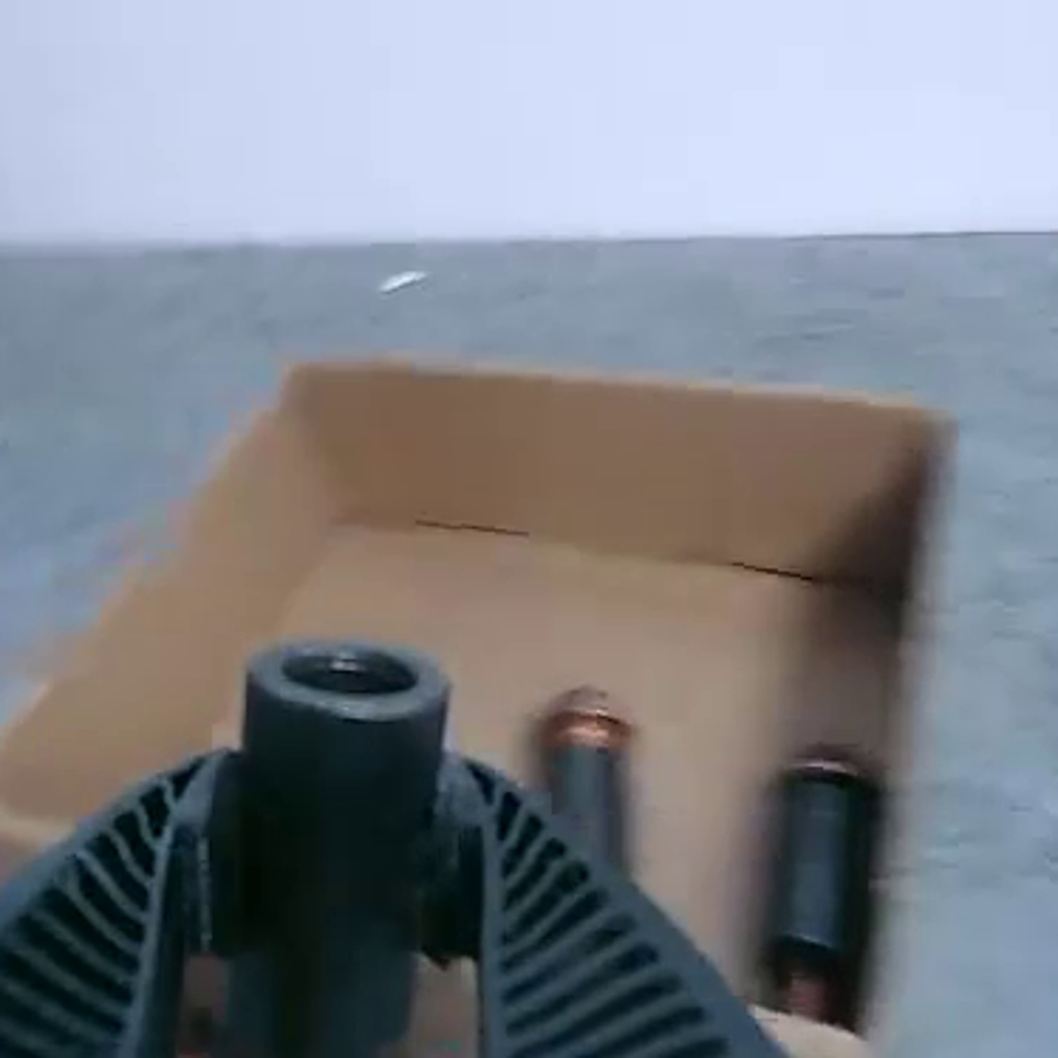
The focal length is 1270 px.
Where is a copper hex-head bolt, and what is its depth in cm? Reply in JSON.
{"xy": [581, 739], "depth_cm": 25.5}
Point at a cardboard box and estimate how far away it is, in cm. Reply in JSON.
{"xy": [688, 550], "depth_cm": 31.0}
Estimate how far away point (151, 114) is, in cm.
48.0
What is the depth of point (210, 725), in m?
0.30
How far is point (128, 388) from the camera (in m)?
0.43
